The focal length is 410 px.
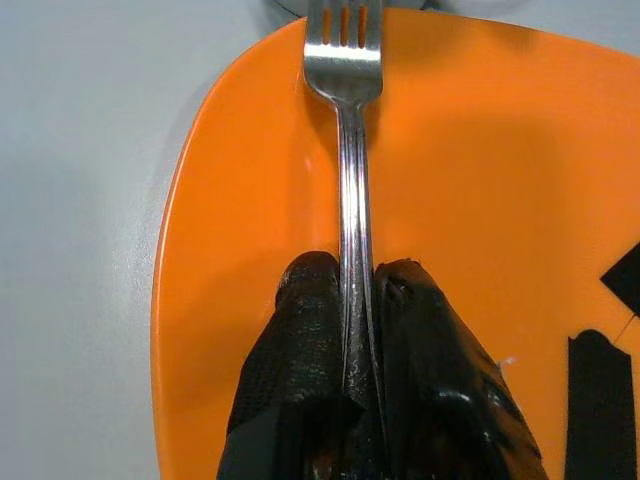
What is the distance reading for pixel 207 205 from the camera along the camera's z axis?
0.349 ft

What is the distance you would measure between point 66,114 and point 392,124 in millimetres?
106

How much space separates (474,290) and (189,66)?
12.3 cm

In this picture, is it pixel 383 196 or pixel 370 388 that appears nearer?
pixel 370 388

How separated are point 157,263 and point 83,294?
3.3 centimetres

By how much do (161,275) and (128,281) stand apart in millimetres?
26

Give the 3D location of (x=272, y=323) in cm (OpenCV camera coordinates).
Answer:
(-1.0, 1.5, 7.4)

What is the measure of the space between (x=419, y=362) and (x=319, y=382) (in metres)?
0.015

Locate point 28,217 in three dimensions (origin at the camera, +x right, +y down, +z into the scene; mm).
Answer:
(-88, -7, 119)

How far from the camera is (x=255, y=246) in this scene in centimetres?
10.7

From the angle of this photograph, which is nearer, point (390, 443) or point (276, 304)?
point (390, 443)

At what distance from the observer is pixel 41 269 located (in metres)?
0.115

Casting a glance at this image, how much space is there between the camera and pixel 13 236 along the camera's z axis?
0.117 meters

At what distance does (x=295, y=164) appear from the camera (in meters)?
0.115

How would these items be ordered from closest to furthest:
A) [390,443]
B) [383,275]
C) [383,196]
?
[390,443] → [383,275] → [383,196]

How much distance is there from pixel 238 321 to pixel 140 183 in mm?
58

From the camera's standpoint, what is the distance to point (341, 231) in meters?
0.103

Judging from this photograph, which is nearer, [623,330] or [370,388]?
[370,388]

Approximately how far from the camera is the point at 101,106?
5.33 inches

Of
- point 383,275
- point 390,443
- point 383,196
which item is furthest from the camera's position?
point 383,196

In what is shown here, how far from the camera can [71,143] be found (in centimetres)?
12.9

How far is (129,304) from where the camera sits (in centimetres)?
11.4

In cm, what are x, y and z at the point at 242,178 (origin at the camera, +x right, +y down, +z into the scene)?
(-2.2, -1.7, 11.0)
